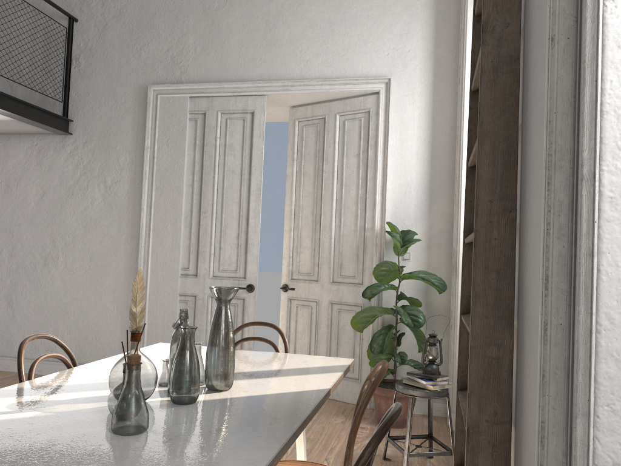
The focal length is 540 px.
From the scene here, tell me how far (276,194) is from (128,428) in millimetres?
45777

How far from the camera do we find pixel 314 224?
205 inches

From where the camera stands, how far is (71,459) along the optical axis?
4.24 ft

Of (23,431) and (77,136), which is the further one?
(77,136)

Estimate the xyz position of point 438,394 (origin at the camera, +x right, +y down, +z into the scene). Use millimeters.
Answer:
(779, 950, 3267)

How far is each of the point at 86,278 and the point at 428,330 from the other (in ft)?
11.1

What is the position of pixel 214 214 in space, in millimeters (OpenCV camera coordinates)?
(-917, -222, 5164)

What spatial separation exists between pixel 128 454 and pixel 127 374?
23cm

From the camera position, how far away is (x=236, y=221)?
5125 mm

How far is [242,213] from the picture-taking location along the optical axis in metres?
5.11

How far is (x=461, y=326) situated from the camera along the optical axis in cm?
181

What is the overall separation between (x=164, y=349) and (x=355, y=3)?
3646 millimetres

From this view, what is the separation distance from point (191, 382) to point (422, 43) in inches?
156

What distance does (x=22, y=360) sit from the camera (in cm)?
209

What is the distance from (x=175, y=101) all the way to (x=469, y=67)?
2771 mm

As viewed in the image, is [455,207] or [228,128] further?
[228,128]

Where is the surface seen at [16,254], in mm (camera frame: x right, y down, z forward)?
(-3064, 176, 5597)

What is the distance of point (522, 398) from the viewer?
1.22 m

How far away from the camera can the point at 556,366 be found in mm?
788

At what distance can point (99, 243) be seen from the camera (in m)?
5.39

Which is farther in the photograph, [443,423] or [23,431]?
[443,423]

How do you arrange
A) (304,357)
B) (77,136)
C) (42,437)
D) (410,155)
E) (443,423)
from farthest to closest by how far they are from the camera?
(77,136) → (410,155) → (443,423) → (304,357) → (42,437)

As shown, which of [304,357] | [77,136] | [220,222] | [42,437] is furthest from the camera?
[77,136]
